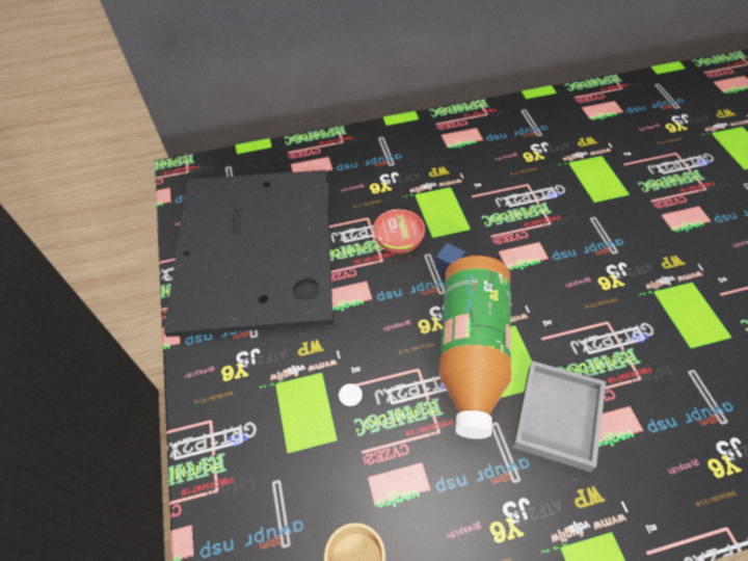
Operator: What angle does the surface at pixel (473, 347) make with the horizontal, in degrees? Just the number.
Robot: 10
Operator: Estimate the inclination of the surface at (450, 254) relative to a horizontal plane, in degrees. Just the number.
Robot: 0
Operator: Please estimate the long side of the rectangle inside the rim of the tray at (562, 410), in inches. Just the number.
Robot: 3.0
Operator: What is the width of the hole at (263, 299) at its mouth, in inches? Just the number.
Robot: 0.4
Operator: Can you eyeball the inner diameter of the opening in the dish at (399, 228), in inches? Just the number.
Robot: 2.2
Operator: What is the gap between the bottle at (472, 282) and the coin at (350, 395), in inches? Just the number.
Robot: 3.0
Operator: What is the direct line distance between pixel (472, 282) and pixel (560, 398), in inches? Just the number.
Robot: 5.4
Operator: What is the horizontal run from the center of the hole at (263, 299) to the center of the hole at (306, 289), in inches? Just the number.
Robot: 1.8
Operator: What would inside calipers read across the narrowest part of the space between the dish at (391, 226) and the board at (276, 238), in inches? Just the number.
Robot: 2.0
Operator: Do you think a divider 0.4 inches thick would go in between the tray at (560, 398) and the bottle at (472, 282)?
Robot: Yes
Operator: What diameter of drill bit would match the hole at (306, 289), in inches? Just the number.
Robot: 1.1
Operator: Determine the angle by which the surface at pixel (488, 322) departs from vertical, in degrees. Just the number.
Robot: 76
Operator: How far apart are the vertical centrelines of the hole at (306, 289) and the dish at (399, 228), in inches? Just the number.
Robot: 5.1
